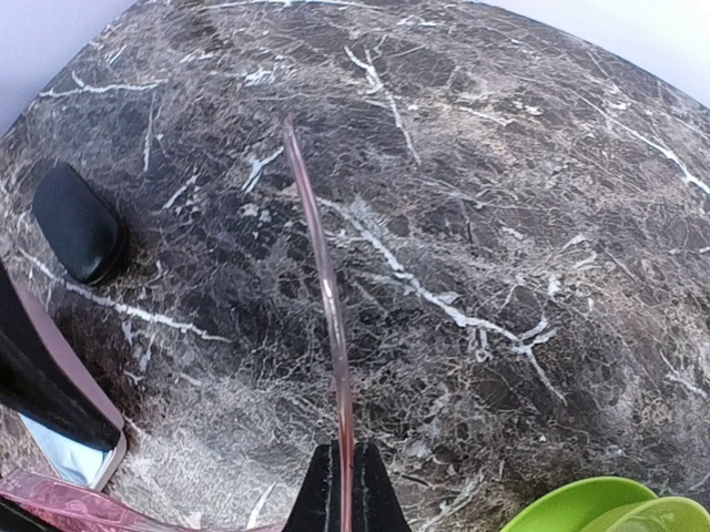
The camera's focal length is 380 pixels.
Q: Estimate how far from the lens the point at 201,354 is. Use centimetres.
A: 23.9 centimetres.
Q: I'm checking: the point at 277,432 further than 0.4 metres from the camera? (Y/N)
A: N.
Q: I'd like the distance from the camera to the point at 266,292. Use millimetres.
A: 251 millimetres.
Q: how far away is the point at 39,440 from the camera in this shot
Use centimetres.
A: 21.9 centimetres.
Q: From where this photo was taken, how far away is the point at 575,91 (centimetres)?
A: 29.6 centimetres.
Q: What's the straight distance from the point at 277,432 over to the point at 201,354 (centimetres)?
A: 7.4 centimetres.
